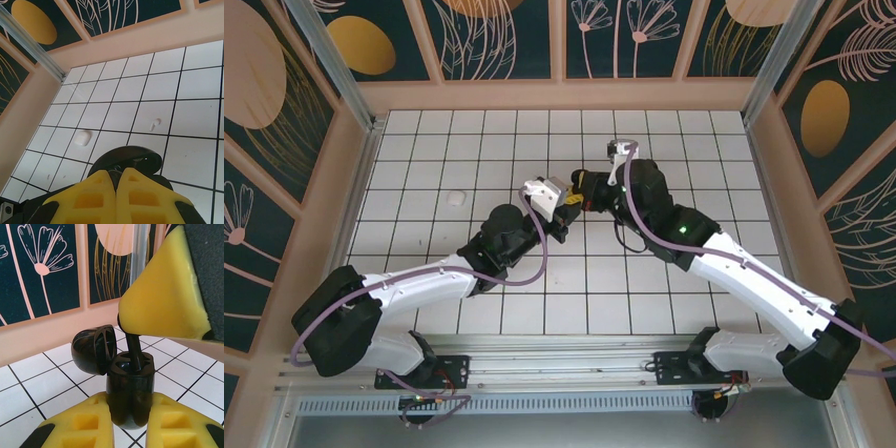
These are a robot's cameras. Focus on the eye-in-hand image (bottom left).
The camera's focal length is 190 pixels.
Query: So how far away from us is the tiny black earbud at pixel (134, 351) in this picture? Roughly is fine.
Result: About 8 centimetres.
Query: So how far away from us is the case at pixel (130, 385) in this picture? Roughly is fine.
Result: About 8 centimetres.
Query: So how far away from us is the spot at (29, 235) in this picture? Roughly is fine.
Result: About 47 centimetres.
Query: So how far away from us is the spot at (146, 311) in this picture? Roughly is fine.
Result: About 7 centimetres.
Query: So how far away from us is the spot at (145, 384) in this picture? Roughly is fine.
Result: About 8 centimetres.
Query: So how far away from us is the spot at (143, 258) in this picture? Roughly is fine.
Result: About 72 centimetres.
